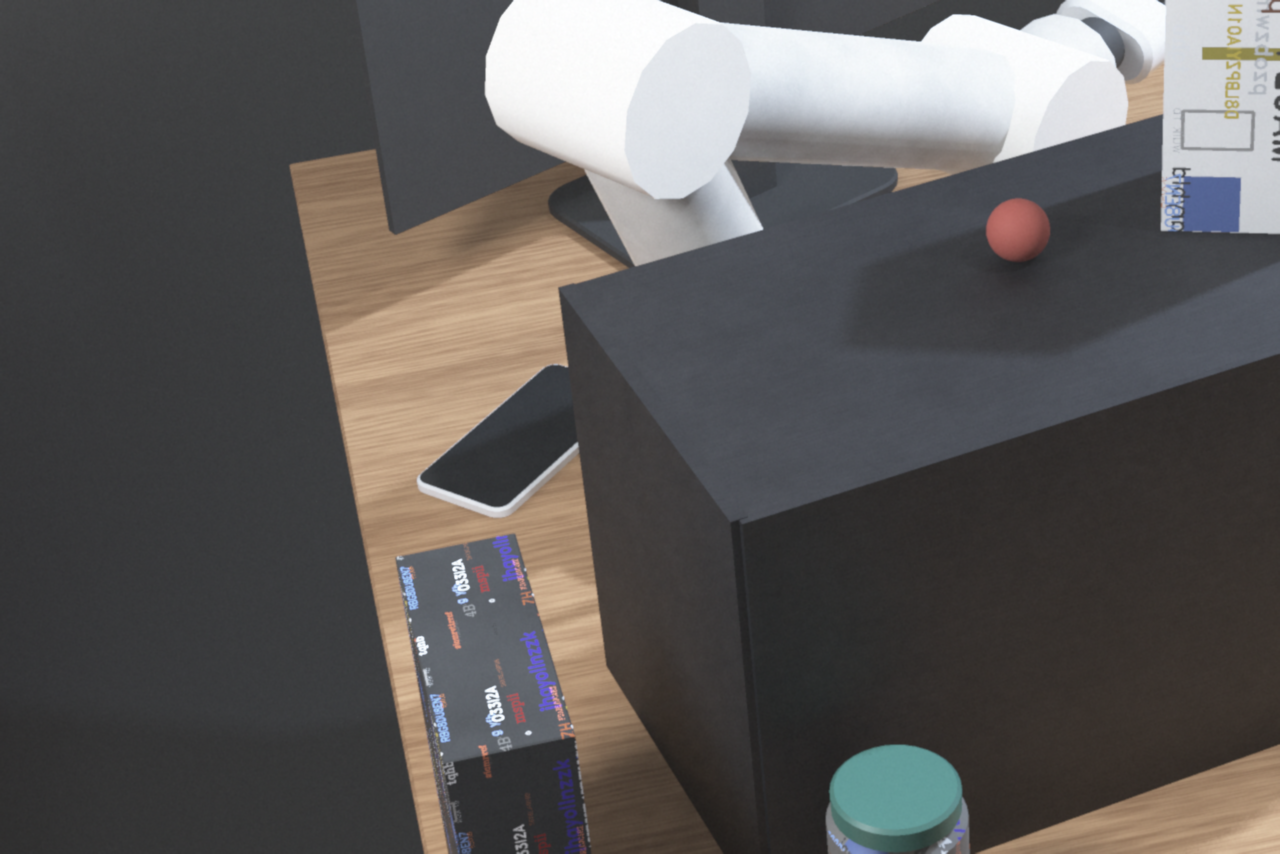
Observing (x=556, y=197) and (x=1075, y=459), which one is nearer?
(x=1075, y=459)

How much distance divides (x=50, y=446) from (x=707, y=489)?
6.824ft

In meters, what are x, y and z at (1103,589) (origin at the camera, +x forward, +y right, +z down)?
(1.415, 0.234, 0.082)

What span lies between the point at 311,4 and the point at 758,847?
9.575ft

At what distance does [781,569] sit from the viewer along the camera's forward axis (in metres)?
1.326

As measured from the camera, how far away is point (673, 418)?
4.515 feet

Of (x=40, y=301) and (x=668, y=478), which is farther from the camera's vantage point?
(x=40, y=301)

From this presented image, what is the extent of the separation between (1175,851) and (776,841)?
218 mm

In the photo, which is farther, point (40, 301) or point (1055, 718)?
point (40, 301)

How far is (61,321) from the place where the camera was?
3500 millimetres

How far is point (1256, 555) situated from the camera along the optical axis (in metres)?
1.444

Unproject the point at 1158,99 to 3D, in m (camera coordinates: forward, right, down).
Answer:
(2.118, 0.392, -0.248)

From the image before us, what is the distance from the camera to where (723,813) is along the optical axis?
1474 millimetres

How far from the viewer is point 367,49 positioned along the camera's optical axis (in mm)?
1811

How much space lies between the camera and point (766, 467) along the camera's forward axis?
1337mm

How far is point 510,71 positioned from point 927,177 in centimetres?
59.0

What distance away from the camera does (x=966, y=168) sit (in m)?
1.754
